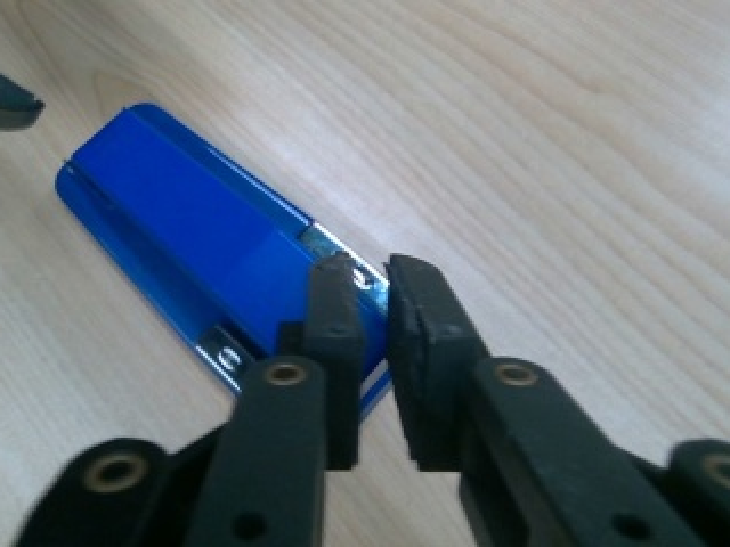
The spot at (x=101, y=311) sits 16 cm from the camera.
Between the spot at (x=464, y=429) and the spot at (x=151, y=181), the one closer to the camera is the spot at (x=464, y=429).
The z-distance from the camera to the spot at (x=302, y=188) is 18 cm.
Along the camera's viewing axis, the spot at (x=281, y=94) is 19 cm out.
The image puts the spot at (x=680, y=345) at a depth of 16 cm.
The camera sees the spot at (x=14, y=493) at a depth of 14 cm.
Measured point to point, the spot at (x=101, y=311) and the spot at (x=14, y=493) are 6 cm apart.
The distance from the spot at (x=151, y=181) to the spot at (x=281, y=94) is 6 cm.
